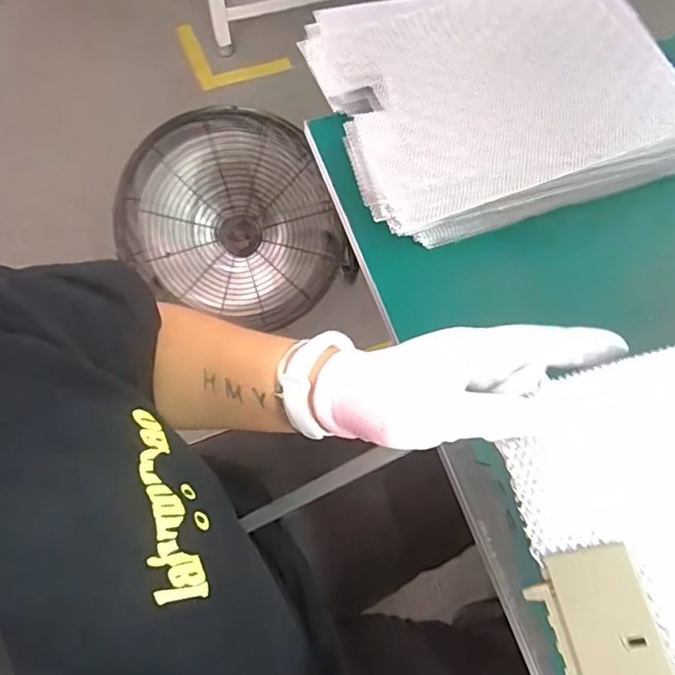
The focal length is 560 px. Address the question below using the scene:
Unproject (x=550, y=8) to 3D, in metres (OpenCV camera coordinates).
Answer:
(0.231, -0.355, 0.597)

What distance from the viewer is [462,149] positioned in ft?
1.708

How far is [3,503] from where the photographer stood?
0.704 feet

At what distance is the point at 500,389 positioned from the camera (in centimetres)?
30.5

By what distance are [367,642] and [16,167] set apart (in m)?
1.810

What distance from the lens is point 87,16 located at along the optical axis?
1.725 metres

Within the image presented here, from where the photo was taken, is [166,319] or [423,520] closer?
[166,319]

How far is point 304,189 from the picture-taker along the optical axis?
1088 millimetres

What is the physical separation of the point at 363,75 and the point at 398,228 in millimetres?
168

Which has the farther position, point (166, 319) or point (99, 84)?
point (99, 84)

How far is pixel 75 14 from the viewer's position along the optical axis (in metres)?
1.725

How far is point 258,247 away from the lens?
3.585 ft

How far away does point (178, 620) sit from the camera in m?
0.258

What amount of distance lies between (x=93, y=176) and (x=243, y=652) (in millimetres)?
1831

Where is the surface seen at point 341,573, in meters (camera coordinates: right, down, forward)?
(0.004, 0.234, 0.551)

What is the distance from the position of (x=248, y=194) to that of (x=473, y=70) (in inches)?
24.06

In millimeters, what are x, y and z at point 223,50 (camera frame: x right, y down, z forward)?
(-331, -841, 1642)

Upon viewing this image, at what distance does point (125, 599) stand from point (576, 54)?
2.052 feet

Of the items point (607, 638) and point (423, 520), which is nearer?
point (607, 638)

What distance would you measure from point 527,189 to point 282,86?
1341 mm

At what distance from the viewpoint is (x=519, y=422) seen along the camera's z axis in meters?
0.300

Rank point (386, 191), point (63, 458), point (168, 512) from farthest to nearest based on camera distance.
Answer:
point (386, 191), point (168, 512), point (63, 458)

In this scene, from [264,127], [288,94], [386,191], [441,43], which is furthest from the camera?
[288,94]
